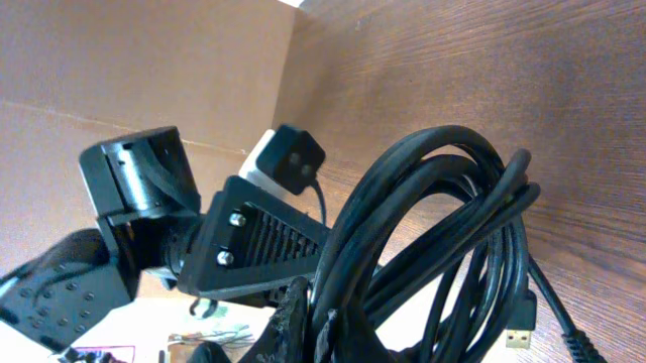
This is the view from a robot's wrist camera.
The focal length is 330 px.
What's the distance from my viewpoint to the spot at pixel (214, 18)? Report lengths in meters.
The depth is 0.802 meters.
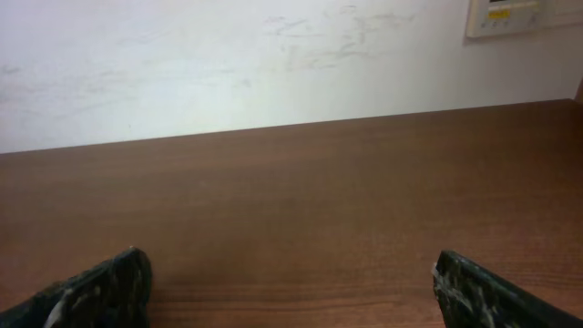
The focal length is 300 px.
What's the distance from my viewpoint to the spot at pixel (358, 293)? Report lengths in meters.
The depth is 0.272 meters.
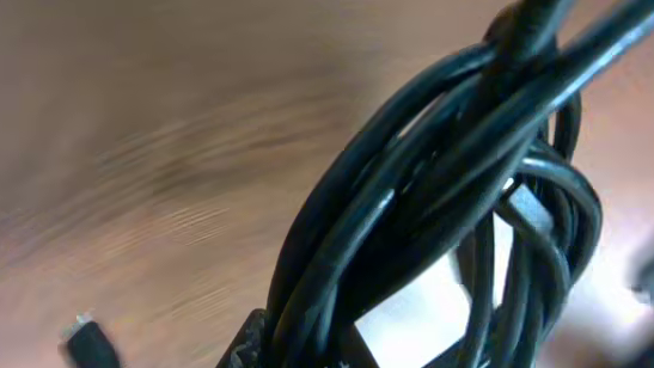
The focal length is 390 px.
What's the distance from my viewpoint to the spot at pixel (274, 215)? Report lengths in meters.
The depth is 0.254 meters.
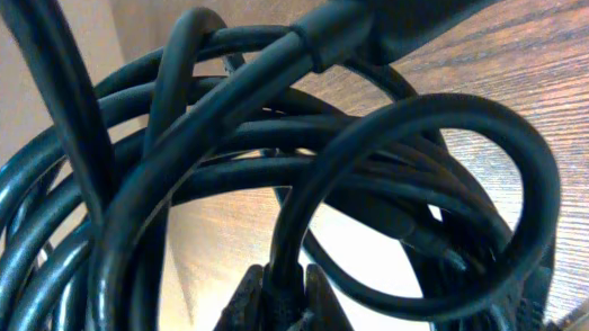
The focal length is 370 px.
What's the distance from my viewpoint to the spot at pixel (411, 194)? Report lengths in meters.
The depth is 0.086 meters.
